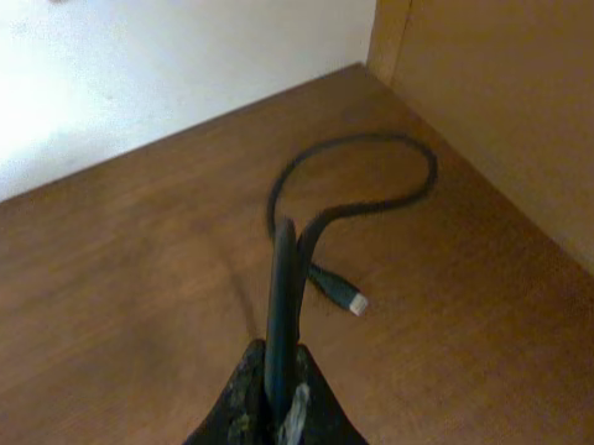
Input: What depth does the camera see the spot at pixel (559, 383) at, in centimetres? Roughly is fine. Tell me briefly.
Output: About 24 cm from the camera.
Input: For this image, is the spot at pixel (4, 404) less than 10 cm away from the camera? (yes/no)
Output: No
Input: Estimate the true distance between the spot at pixel (559, 383) and the spot at pixel (292, 42). I need it in centimetres. Roughly is fine. Tell me briefly.
Output: Approximately 31 cm.
Input: depth from camera for the spot at pixel (99, 214)
I need it in centimetres. Roughly is fine. Tell me briefly.
Output: 31 cm or so.
Input: How far back from the lens is the spot at pixel (519, 174), in centimetres? Roughly is fine. Tell me briefly.
Output: Roughly 31 cm from the viewpoint.
Input: depth from camera for the spot at pixel (552, 66)
I need it in centimetres. Roughly is fine. Answer in a sentence.
Output: It's roughly 26 cm from the lens.
Input: Is the spot at pixel (331, 22) less than 46 cm out from the lens? (yes/no)
Output: Yes
Input: Please estimate how far the spot at pixel (4, 404) lies from the spot at pixel (519, 174). I need it in centimetres. Roughly is fine. Tell me briefly.
Output: approx 38 cm
